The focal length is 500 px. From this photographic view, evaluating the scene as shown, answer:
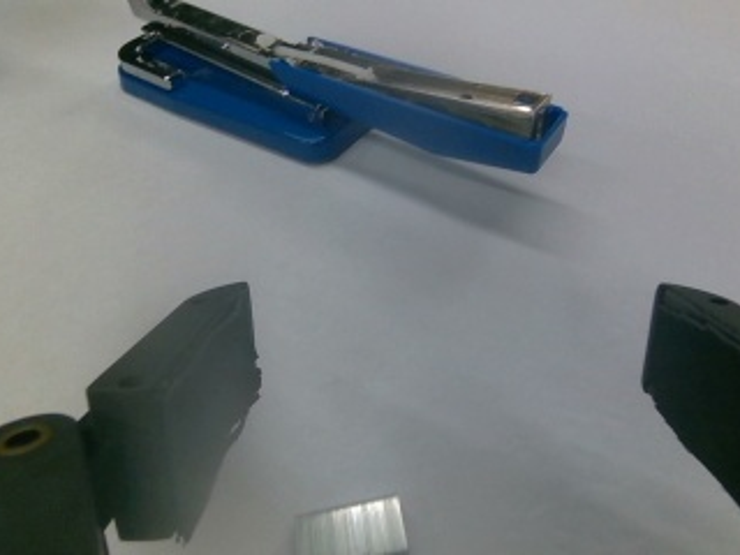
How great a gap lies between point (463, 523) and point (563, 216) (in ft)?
0.359

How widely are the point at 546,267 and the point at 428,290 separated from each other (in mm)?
40

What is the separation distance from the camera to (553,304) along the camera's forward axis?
5.98 inches

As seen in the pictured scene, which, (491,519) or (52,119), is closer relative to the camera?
(491,519)

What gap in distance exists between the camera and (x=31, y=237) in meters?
0.192

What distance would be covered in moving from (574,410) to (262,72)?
173 mm

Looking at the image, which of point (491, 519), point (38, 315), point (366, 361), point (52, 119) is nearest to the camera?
point (491, 519)

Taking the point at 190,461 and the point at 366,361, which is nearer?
the point at 190,461

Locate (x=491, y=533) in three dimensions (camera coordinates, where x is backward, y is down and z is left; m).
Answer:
(-0.114, 0.059, -0.028)

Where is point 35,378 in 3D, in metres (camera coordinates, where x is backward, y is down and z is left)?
(-0.153, 0.029, 0.097)

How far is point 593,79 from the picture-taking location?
22.8 centimetres

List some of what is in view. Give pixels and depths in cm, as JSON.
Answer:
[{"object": "stapler", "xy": [354, 93], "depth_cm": 18.1}]

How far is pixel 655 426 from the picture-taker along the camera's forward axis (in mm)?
125

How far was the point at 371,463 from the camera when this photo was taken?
0.127 meters

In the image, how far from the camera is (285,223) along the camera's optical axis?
0.606 feet

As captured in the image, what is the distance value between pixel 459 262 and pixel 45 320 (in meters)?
0.134

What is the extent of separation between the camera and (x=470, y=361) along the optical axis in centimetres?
14.2

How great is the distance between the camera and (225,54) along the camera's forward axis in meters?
0.217
